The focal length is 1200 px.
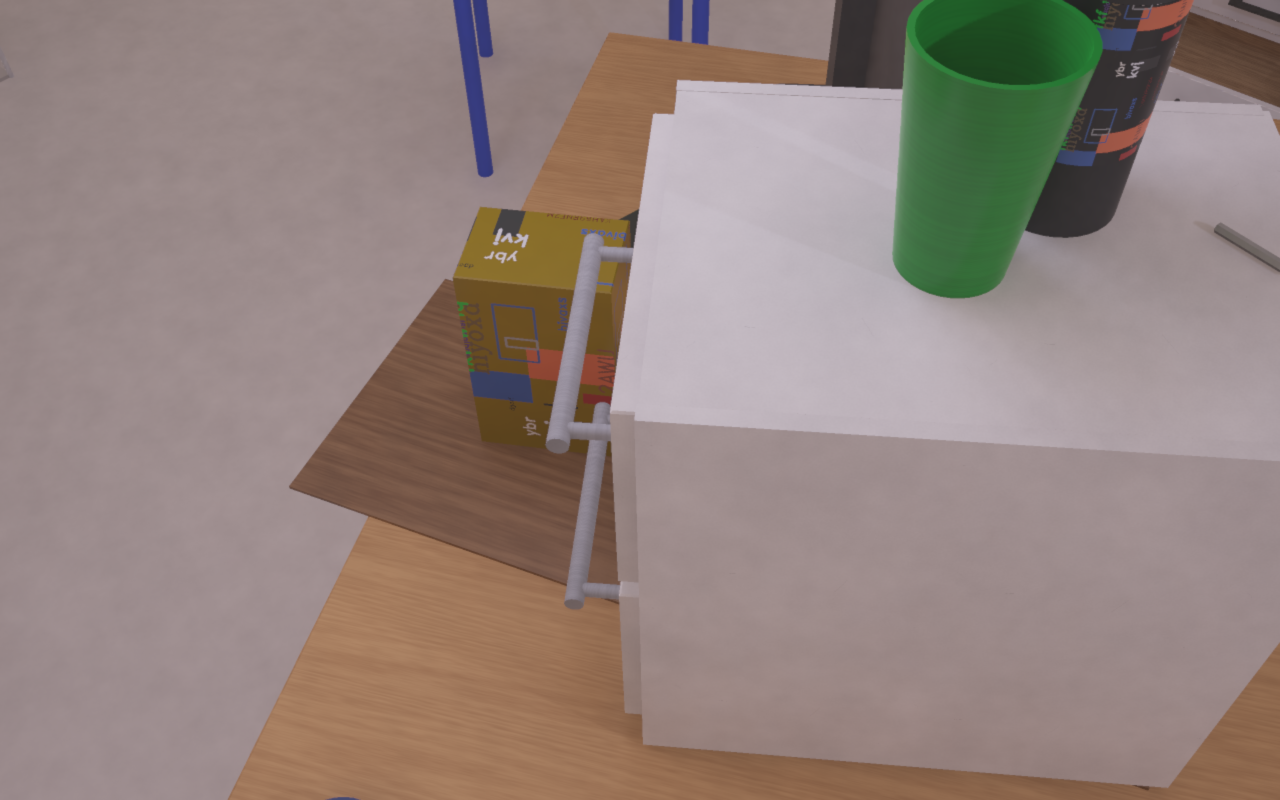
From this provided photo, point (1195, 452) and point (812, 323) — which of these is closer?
point (1195, 452)

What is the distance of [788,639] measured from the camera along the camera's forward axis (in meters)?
0.582

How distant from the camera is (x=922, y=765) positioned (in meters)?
0.671

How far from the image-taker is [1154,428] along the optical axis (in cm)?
46.3

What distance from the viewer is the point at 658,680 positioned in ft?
2.053

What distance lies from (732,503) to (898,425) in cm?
8.0

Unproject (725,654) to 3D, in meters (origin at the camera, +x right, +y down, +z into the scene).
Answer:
(0.043, 0.127, 0.599)

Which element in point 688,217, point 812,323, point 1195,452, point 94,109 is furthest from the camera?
point 94,109

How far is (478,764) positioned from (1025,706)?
0.301 metres

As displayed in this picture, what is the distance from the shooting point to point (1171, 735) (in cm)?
61.8

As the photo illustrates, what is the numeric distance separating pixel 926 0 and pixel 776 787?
427 mm

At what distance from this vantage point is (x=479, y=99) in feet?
6.608

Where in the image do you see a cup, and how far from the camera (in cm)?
(982,132), 43.8 cm

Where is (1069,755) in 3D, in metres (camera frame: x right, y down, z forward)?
(0.232, 0.192, 0.646)

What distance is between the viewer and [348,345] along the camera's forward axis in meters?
1.864

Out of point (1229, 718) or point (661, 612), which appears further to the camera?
point (1229, 718)

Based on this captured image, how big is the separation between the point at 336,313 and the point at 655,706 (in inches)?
54.72

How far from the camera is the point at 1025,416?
468mm
